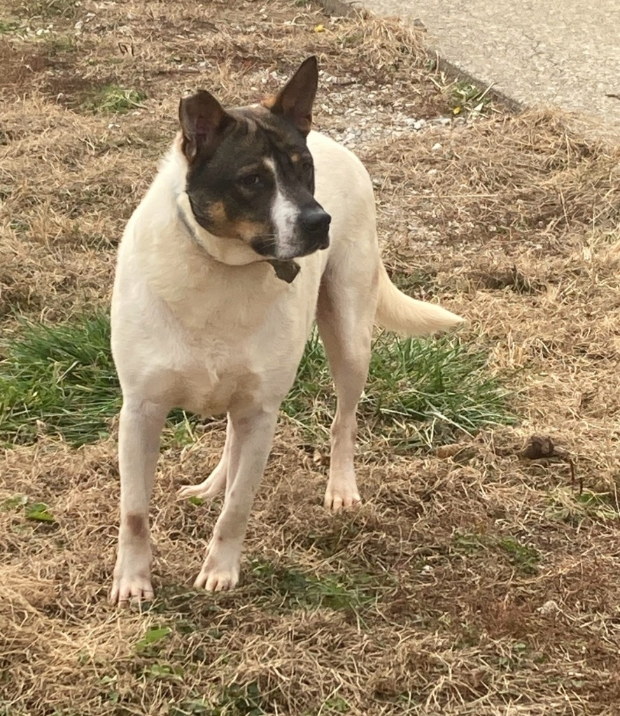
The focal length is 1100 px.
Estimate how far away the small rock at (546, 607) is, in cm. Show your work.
Endpoints: (537, 611), (557, 604)
Physical size ≈ 6.4 cm
Size in the image = √((557 − 537)² + (611 − 604)²) = 21 px
Distance from the camera = focal length × physical size ÷ size in the image = 1100 × 6.4 ÷ 21 = 335.2 cm
